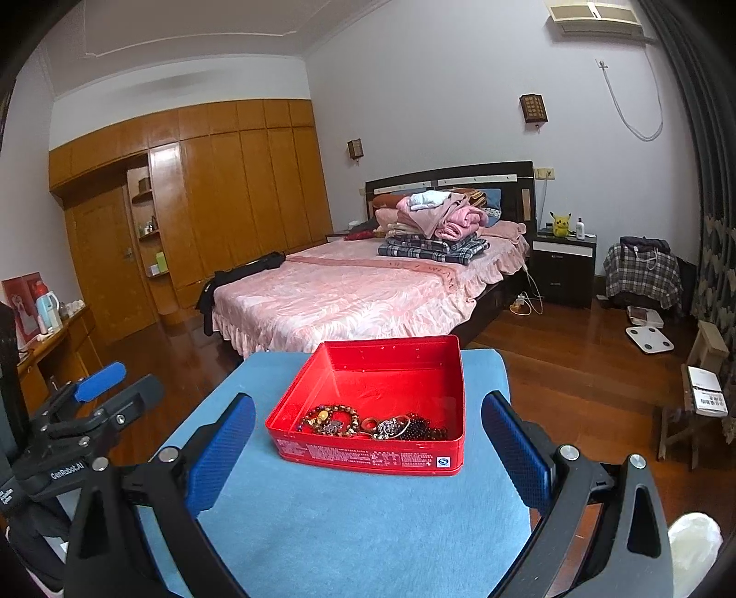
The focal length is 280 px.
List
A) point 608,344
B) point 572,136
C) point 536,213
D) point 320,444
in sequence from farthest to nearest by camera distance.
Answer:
point 536,213, point 572,136, point 608,344, point 320,444

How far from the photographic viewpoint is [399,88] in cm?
226.6

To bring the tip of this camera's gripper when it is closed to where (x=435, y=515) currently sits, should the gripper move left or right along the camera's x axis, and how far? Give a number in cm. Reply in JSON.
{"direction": "right", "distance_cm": 7.1}

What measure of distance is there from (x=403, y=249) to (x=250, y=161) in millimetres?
2609

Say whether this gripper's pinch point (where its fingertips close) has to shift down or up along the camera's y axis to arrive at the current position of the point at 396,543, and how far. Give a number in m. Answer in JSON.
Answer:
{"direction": "down", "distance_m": 0.199}

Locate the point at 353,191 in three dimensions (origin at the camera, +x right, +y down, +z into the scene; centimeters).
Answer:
(-19.4, -157.8, 339.4)

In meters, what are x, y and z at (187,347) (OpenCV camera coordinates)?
(-1.621, 0.304, 2.156)

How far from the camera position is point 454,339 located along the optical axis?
0.453m

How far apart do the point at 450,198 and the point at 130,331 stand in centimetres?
374.8

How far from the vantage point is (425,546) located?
20.9 cm

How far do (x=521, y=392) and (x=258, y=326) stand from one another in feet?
3.753

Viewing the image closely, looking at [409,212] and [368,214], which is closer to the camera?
[409,212]

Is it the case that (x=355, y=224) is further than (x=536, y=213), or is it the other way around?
(x=355, y=224)

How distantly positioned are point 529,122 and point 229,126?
3226 millimetres

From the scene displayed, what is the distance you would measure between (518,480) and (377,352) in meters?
0.434

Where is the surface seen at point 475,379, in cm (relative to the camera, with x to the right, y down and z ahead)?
(18.5, 11.2, 45.5)

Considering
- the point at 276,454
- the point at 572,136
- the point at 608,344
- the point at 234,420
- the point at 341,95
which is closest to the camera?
the point at 234,420

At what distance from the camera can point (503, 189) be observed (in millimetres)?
2003

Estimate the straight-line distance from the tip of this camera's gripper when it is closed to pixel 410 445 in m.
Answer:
0.185

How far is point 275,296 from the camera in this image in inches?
48.80

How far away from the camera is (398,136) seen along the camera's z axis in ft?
8.478

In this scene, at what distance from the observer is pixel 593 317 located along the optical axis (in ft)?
4.764

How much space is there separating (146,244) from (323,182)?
252.6 centimetres

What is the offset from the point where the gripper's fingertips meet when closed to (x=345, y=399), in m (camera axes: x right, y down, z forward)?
(-0.040, 0.107, 0.332)

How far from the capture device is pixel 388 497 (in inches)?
10.87

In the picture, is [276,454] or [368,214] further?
[368,214]

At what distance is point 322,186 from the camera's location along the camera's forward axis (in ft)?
12.137
